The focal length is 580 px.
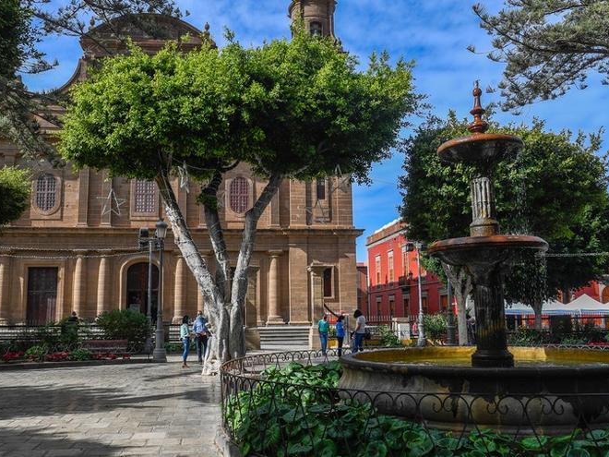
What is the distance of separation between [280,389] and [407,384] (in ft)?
4.30

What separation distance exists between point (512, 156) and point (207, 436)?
17.7 ft

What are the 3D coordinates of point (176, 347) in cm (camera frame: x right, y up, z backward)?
(-499, -464, -2232)

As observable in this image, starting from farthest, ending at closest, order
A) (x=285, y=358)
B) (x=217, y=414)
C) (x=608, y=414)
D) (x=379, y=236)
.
(x=379, y=236) → (x=285, y=358) → (x=217, y=414) → (x=608, y=414)

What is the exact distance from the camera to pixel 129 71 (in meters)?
13.5

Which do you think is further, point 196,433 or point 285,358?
point 285,358

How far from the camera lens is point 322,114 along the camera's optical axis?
13323 mm

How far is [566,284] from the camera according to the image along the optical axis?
27.8 m

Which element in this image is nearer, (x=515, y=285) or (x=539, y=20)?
(x=539, y=20)

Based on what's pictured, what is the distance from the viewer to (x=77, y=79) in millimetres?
28379

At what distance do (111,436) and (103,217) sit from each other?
2289 centimetres

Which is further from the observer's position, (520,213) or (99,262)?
(99,262)

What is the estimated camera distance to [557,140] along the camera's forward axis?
61.3 feet

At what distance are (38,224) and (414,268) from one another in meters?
23.9

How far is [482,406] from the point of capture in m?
5.20

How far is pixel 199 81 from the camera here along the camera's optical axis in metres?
13.0

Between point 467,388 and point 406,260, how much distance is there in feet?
117

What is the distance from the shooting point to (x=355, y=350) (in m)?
15.7

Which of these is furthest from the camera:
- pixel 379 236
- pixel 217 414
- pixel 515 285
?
pixel 379 236

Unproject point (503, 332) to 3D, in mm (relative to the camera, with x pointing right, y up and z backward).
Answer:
(2276, -1196, -6707)

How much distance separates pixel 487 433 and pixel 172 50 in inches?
490

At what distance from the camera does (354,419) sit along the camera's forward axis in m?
4.85

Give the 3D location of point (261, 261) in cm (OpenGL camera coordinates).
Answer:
(-220, -169, -2934)
